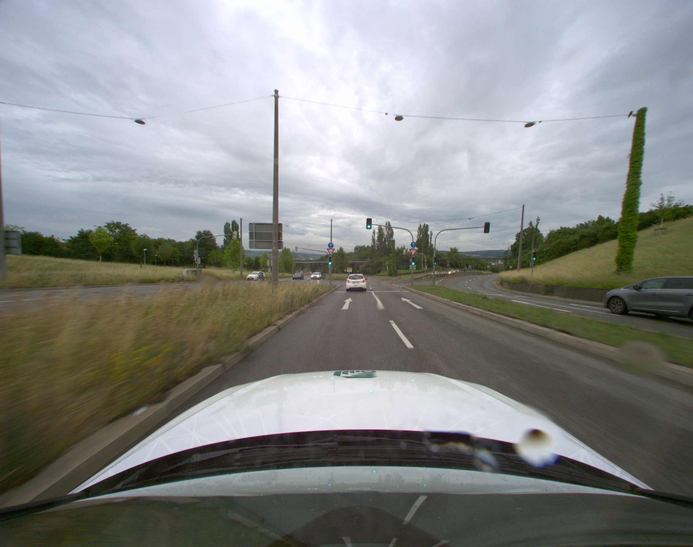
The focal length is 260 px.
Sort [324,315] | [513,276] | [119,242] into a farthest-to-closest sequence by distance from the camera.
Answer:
[119,242] → [513,276] → [324,315]

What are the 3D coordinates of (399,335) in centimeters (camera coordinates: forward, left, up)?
(629, -116, -151)

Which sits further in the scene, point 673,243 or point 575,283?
point 673,243

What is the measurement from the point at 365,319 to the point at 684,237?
1091 inches

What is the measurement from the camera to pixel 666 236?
21.8 m

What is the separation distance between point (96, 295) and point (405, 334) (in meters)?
6.54

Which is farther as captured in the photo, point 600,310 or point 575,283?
point 575,283

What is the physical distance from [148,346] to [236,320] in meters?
2.66

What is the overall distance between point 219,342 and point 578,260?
1302 inches

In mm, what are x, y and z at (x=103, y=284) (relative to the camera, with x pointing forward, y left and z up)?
(21194, 20293, -1022)

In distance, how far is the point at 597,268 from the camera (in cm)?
2038

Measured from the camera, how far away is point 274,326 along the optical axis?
6.96 metres

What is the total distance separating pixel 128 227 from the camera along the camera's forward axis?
69.9m

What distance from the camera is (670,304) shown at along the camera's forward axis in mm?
8932

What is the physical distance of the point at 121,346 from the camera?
354 centimetres

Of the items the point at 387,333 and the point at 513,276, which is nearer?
the point at 387,333

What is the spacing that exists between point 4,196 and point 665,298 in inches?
1372

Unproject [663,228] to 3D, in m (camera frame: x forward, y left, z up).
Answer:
(24.93, -30.00, 4.12)

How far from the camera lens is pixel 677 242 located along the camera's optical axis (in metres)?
19.4

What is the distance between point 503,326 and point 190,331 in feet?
24.5

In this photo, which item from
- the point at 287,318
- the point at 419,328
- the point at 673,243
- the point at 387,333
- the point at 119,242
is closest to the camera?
the point at 387,333

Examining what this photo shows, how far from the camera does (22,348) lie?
317 cm

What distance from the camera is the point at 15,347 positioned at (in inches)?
111
